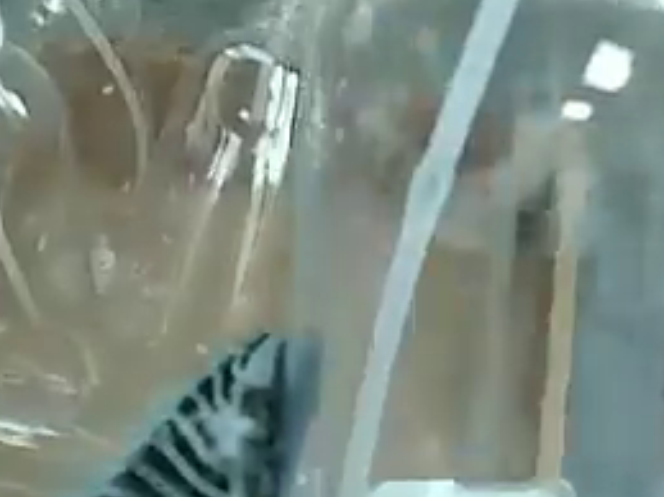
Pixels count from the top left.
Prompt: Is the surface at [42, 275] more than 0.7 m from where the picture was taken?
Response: No

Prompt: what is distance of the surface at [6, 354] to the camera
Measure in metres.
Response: 0.308 m

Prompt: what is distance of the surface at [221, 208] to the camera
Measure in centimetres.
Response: 34.3 cm

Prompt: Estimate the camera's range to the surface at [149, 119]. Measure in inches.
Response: 13.2 in

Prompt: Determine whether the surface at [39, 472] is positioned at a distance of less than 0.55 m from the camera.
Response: Yes

